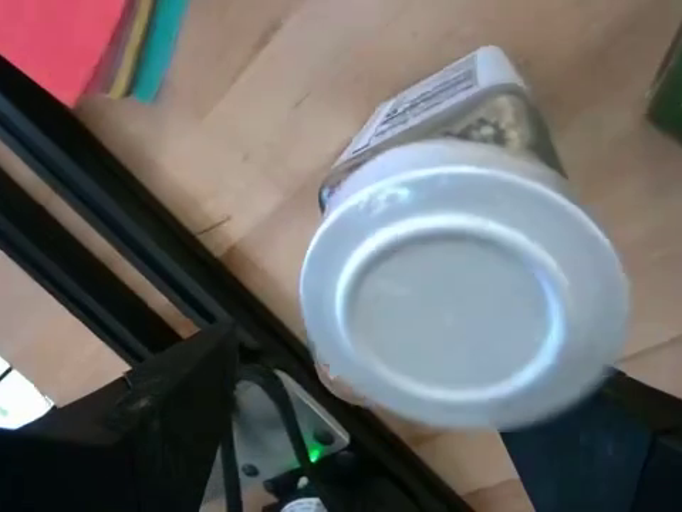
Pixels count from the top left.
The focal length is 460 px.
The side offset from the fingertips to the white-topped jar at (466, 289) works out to 9 millimeters right.
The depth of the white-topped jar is 57 millimeters.
